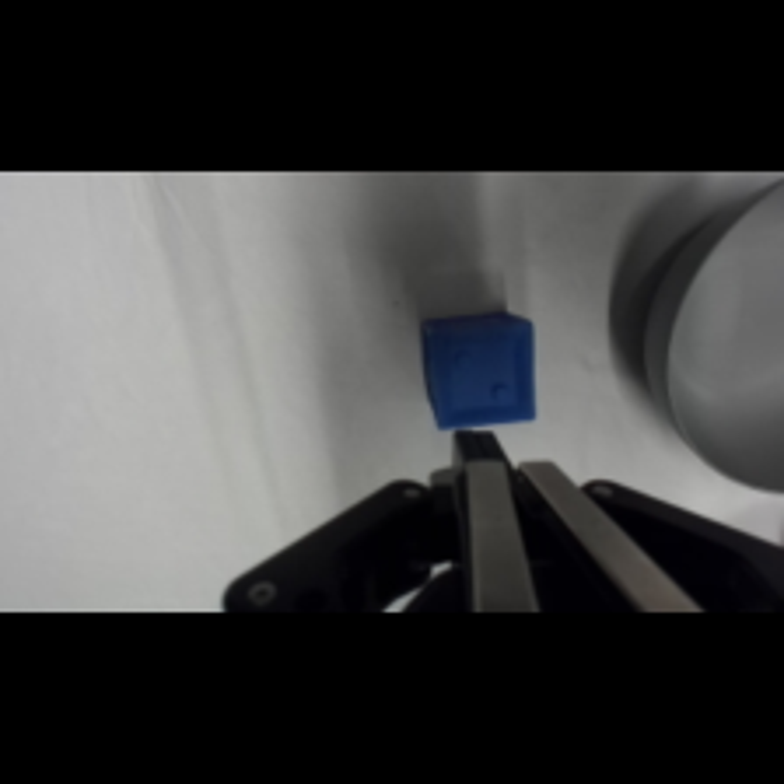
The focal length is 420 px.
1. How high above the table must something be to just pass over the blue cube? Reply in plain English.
It reaches 4.9cm.
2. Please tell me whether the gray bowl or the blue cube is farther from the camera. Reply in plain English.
My answer is the gray bowl.
